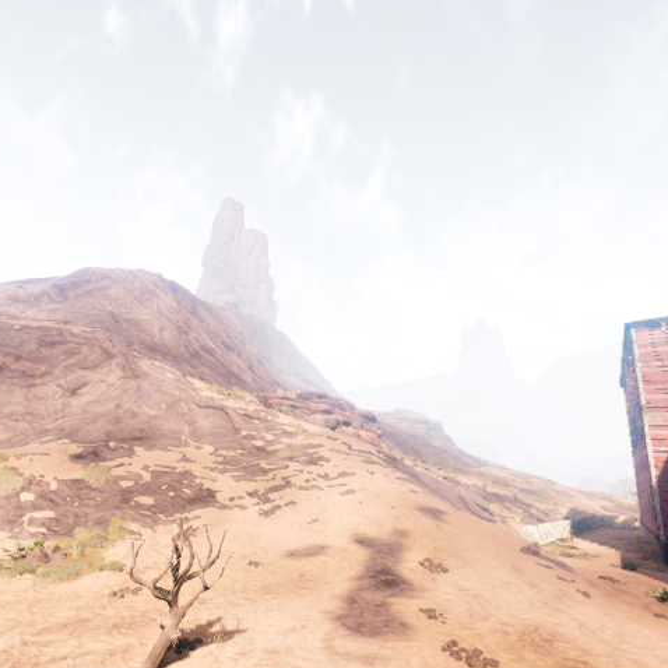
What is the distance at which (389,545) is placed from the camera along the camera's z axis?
1257cm

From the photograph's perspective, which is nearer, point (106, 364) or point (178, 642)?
point (178, 642)

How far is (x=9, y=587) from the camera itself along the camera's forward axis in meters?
8.51

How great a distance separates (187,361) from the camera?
35.5 m

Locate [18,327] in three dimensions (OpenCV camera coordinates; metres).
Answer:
(-18.38, -0.31, 24.31)

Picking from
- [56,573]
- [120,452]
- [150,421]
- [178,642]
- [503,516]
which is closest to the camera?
[178,642]

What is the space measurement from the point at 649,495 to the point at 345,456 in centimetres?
1660

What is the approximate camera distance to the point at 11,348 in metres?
22.5

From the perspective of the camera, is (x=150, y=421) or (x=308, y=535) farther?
(x=150, y=421)

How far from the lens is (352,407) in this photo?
141ft

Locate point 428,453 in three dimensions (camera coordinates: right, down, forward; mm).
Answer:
(12555, 16565, 62340)

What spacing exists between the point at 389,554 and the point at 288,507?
14.2 feet

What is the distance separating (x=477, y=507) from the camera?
3120cm

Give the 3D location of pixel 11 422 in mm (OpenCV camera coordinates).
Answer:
(-15588, 4336, 20018)

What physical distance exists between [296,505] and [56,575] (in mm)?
7671

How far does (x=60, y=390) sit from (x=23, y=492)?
9820mm

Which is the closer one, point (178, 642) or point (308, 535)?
point (178, 642)

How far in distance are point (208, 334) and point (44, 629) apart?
42.8m

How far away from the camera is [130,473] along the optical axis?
15751mm

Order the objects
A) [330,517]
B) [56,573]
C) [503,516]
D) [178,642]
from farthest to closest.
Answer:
[503,516] > [330,517] > [56,573] > [178,642]

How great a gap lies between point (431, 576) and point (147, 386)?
18394mm

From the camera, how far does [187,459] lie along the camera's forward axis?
1820cm

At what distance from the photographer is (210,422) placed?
2223cm
